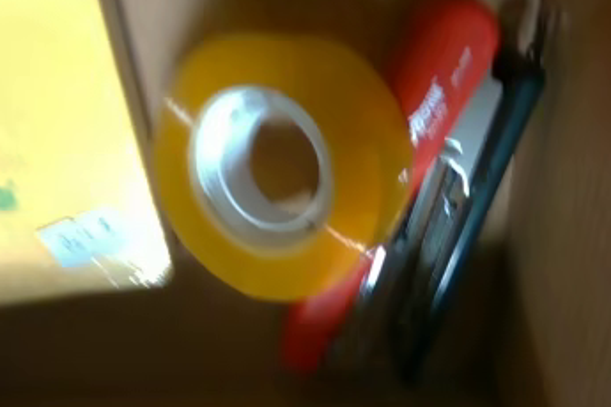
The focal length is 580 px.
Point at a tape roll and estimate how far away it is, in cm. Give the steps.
Location: (278, 245)
Edges: (274, 300), (289, 38)
Size in pixels = √((289 - 274)² + (300 - 38)²) = 262 px
Real size ≈ 5.7 cm
Distance from the camera = focal length × real size / size in pixels = 580 × 5.7 / 262 = 12.6 cm
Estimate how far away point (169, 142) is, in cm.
12.5
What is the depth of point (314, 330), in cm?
15.7
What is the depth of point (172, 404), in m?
0.180
